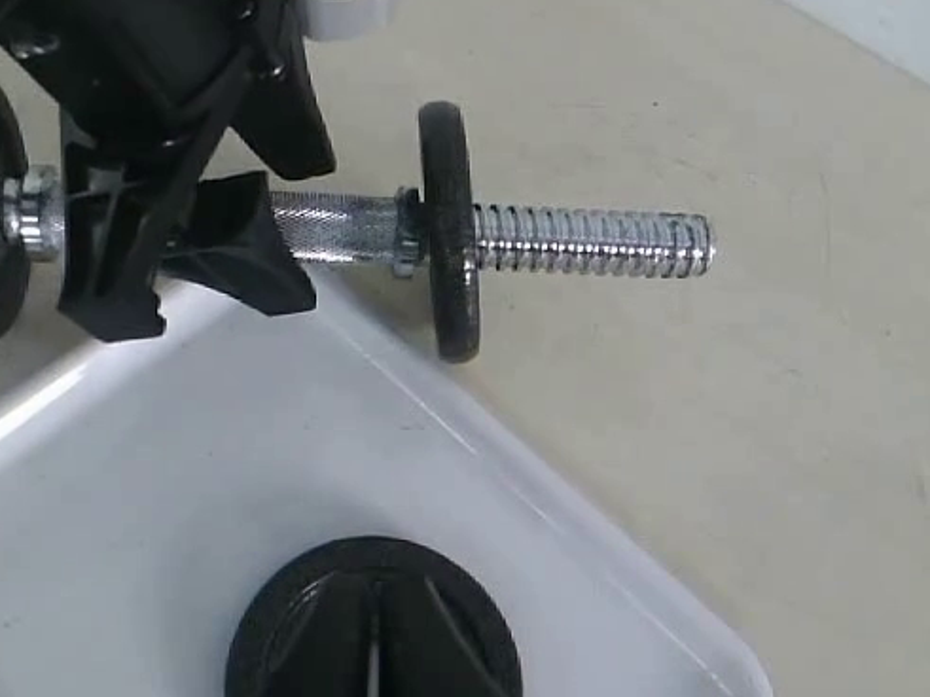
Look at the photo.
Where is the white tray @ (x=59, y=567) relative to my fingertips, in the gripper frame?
0.104 meters left / 0.087 meters down / 0.164 meters forward.

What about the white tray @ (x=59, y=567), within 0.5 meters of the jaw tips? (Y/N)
Y.

